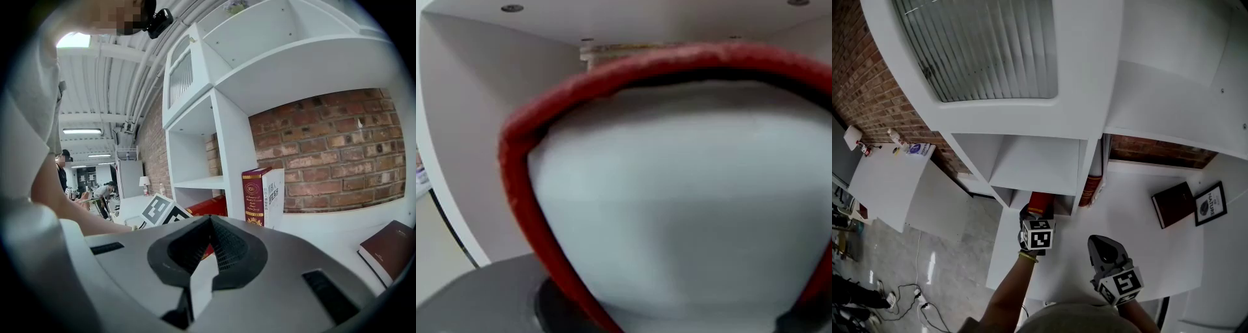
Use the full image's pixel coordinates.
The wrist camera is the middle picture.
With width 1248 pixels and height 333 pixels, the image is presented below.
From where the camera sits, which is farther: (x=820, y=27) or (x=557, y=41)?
(x=557, y=41)

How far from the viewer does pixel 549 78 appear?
20.8 cm

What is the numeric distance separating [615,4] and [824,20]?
0.514 ft

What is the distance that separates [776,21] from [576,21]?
0.580 ft

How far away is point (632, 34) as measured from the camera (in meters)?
0.199

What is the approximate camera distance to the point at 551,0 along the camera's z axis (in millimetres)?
96

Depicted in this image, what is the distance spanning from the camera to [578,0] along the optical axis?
10.0cm

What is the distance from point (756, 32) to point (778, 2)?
0.095m

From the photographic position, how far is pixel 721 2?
0.085 metres

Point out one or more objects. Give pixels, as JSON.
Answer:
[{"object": "red hardcover book", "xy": [690, 210]}]

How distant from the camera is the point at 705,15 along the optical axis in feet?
0.376

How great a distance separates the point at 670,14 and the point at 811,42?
122 millimetres

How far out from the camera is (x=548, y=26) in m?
0.148

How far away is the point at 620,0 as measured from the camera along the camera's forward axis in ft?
0.328

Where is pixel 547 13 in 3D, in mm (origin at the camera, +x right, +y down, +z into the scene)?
(-66, -107, 117)

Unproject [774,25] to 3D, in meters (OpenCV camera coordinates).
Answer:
(0.126, -0.131, 0.101)
